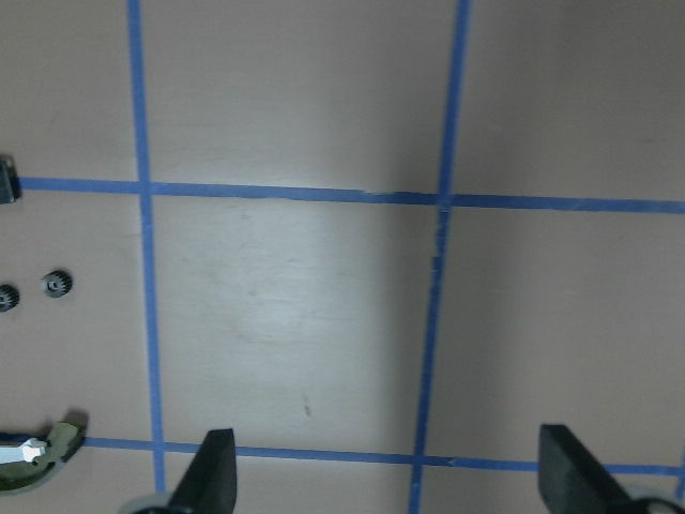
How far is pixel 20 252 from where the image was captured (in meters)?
0.417

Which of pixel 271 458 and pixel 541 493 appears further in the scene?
pixel 271 458

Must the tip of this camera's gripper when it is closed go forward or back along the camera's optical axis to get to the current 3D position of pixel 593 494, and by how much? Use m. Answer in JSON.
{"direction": "back", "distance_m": 0.048}

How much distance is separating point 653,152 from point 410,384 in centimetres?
26.8

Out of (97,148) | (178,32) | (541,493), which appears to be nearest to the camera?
(541,493)

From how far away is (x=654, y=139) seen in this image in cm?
37.6

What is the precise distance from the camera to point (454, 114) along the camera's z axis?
0.376m

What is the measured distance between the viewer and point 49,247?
41.5 cm

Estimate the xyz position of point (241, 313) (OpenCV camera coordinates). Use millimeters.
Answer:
(-89, 46, 424)

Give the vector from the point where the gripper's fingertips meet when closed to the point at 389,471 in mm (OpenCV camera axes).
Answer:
(28, 139, 299)

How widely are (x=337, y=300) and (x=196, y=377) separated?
0.146 meters

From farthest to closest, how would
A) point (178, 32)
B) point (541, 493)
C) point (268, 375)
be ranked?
1. point (268, 375)
2. point (178, 32)
3. point (541, 493)

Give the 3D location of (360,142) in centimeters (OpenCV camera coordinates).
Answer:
(1.1, -9.0, 38.4)

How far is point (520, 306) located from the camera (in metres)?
0.414

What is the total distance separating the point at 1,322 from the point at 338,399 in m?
0.304

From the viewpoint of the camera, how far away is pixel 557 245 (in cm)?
40.0

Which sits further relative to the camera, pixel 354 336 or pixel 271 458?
pixel 271 458

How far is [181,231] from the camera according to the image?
0.407m

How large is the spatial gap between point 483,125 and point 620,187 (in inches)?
4.68

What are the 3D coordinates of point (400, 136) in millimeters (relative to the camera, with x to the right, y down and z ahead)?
(43, -94, 382)

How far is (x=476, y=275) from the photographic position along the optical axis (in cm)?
40.9

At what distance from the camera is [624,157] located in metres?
0.380

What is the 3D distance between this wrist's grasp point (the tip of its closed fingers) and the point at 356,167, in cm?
26.3

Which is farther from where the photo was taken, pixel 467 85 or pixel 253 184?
pixel 253 184

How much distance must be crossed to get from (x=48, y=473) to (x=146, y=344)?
0.500 feet

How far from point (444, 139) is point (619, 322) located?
0.699 feet

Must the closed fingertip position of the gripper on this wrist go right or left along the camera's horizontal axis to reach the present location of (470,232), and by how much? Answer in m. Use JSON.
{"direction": "right", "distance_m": 0.088}
